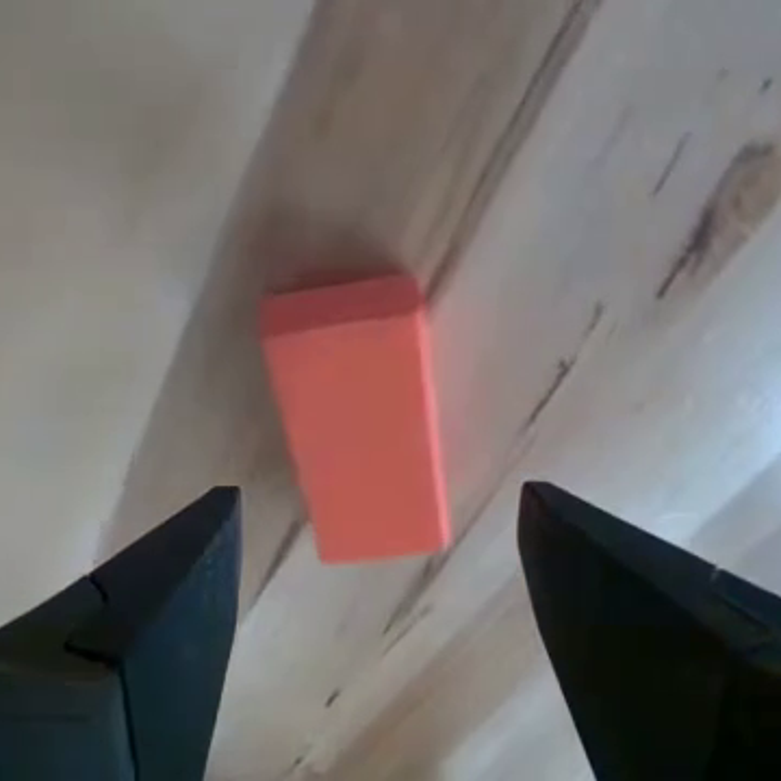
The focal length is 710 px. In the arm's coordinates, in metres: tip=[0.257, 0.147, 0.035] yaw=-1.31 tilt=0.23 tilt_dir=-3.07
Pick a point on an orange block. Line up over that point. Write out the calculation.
Orange block: at (343, 335)
Spot straight below the gripper: (385, 408)
Offset right in the picture ≈ -0.008 m
Offset up in the picture ≈ 0.016 m
Picture right, in the arm's axes = (cos(yaw), sin(yaw)) = (cos(-1.31), sin(-1.31)) = (0.258, -0.966)
Picture up, in the arm's axes = (-sin(yaw), cos(yaw)) = (0.966, 0.258)
Move = offset right * picture right + offset up * picture up = -0.008 * (0.258, -0.966) + 0.016 * (0.966, 0.258) = (0.013, 0.012) m
New position = tip + move = (0.257, 0.147) + (0.013, 0.012) = (0.270, 0.159) m
Length of the move = sqrt(0.013^2 + 0.012^2) = 0.018 m
Lined up already (within 0.02 m)? 0.018 < 0.02, so yes
